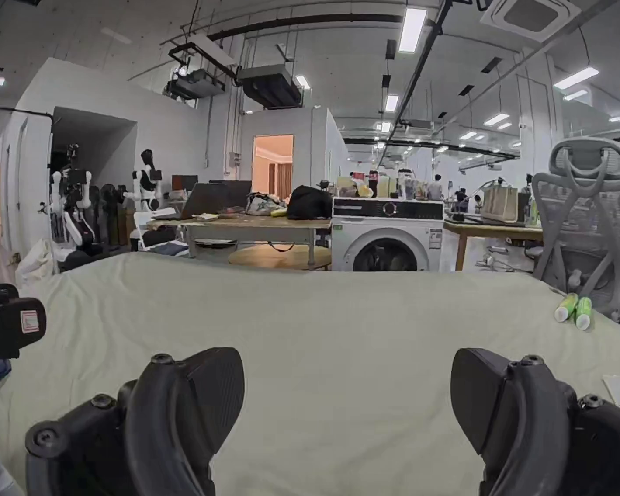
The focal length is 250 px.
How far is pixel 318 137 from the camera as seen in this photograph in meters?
5.74

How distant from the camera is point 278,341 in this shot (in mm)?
477

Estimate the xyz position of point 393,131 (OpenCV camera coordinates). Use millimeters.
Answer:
(2499, -3599, 6766)

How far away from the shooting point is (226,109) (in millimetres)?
5334

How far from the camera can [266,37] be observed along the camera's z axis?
15.626 ft

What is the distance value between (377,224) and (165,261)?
1.03 metres

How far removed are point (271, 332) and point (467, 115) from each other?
8628 mm

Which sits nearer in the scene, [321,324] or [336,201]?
[321,324]

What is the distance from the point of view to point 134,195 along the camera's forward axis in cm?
308.4

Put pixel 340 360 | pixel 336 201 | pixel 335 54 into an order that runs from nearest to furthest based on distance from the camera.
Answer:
pixel 340 360 < pixel 336 201 < pixel 335 54

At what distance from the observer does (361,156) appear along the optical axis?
711.5 centimetres

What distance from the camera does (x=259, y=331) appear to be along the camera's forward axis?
51.4 cm

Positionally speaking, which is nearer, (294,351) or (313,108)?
(294,351)

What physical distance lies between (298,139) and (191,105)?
3.01m

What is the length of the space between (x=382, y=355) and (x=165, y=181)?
5.52m

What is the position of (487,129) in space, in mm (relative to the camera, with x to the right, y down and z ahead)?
(5303, -3630, 5634)

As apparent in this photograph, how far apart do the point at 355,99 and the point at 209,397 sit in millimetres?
7801

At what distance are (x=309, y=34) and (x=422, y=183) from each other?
19.545 ft

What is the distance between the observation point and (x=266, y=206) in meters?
1.36

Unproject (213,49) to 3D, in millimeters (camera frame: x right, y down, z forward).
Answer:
(-1794, -3307, 3169)

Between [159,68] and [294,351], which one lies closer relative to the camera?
[294,351]

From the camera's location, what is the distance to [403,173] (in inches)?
52.15

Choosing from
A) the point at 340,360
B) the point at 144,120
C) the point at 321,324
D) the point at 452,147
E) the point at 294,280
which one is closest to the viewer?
the point at 340,360
